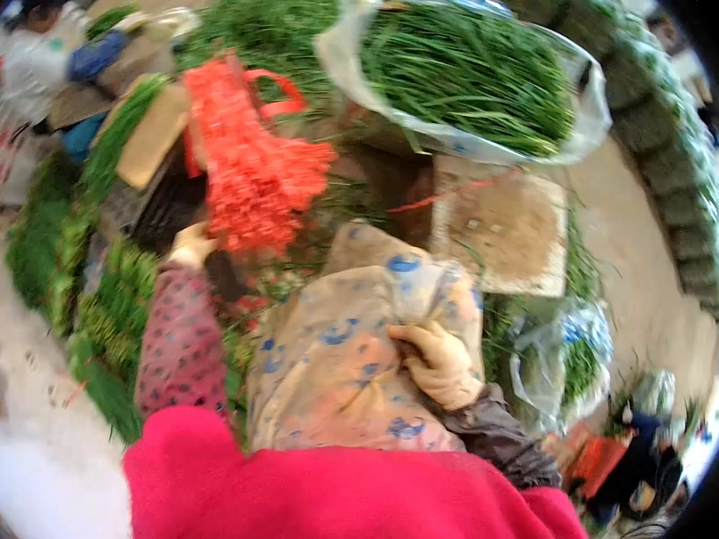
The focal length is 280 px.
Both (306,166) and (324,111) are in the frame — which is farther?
(324,111)

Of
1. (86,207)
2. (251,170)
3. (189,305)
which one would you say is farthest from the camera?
(86,207)

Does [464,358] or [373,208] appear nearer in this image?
[464,358]

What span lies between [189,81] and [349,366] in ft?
2.092

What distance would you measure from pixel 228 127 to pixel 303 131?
19.06 inches

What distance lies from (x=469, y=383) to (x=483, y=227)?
385mm

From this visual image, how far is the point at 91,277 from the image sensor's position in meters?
0.741

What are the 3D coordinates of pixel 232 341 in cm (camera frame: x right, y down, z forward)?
(-37.3, 21.5, 73.2)

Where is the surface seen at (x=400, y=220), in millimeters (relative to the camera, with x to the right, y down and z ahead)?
(125, -149, 821)

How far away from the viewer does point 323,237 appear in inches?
32.15

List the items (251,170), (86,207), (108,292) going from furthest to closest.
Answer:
(108,292), (86,207), (251,170)

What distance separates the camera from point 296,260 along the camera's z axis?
859 mm

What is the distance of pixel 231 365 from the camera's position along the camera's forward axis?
28.74 inches

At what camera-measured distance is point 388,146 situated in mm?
839

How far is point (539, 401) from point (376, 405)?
68.2 centimetres

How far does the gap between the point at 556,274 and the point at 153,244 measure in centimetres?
121.4

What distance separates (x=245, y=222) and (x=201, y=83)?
328 mm

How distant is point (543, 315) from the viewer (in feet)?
2.776

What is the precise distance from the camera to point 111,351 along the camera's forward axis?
1.892 ft

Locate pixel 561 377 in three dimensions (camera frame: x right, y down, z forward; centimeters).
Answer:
(63.5, 32.6, 63.4)

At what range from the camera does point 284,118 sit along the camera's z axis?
87.5 centimetres

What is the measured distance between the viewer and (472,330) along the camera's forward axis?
0.421 meters
